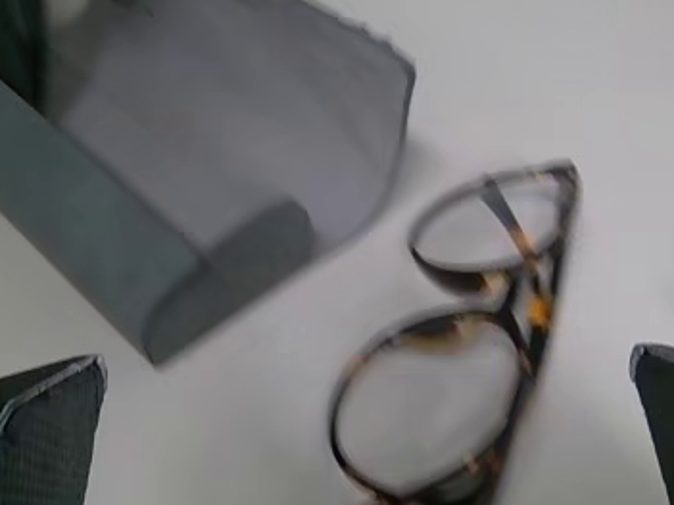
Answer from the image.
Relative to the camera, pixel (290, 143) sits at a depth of 247 mm.
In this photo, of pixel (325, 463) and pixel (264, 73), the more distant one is pixel (264, 73).
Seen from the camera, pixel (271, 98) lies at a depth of 246 mm.
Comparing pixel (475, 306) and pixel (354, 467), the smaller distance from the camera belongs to pixel (354, 467).
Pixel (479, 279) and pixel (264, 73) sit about 95 mm from each other.
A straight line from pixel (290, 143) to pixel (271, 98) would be 15 mm long.
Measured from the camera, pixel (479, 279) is 219 mm away.
